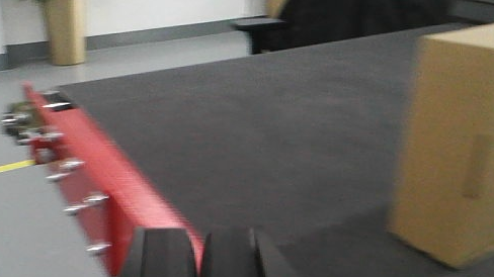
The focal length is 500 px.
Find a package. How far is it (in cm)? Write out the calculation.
Location: (466, 156)
Endpoints: (455, 30), (455, 267)
Span in the image = 267 - 30 = 237 px
Actual span ≈ 17.2 cm
Depth = focal length * actual span / span in the image = 500 * 17.2 / 237 = 36.3 cm
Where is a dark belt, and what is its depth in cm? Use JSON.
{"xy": [279, 124], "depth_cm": 65.4}
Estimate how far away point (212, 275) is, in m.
0.099
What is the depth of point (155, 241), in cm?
11.1
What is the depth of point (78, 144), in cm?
58.2
